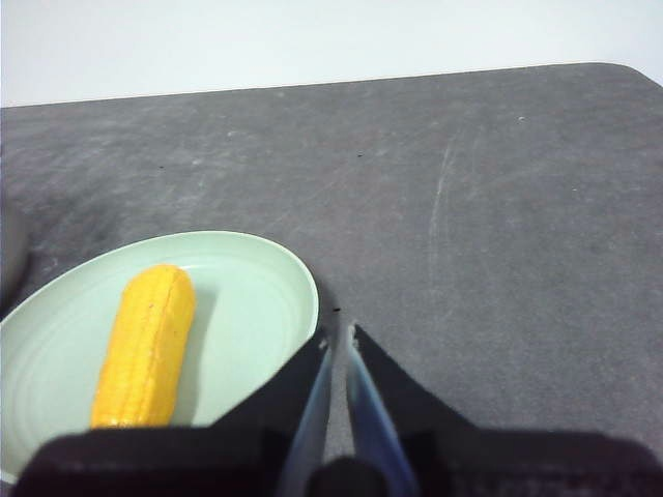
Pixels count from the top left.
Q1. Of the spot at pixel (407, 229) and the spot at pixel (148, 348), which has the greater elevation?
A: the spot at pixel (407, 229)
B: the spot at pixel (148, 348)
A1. B

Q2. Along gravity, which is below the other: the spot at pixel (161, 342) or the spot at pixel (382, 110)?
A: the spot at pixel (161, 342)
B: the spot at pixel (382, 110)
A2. B

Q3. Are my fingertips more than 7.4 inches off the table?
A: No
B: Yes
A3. A

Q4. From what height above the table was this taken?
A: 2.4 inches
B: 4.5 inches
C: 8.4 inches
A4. C

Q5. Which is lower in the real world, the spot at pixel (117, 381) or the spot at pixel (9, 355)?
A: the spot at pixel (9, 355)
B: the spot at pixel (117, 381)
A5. A

